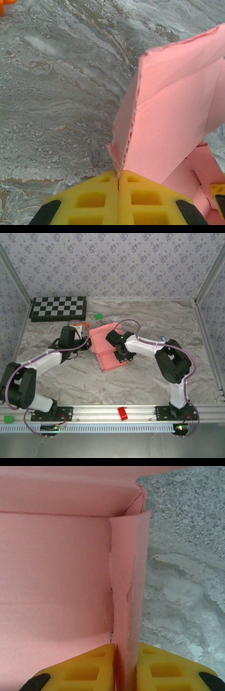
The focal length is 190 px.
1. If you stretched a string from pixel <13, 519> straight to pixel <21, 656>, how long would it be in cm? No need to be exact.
7 centimetres
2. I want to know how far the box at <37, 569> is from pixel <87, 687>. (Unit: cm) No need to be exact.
6 centimetres
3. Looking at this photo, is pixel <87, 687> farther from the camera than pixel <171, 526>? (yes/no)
no
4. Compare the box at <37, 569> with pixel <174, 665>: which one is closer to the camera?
pixel <174, 665>
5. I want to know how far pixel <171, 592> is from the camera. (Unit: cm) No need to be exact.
11 centimetres
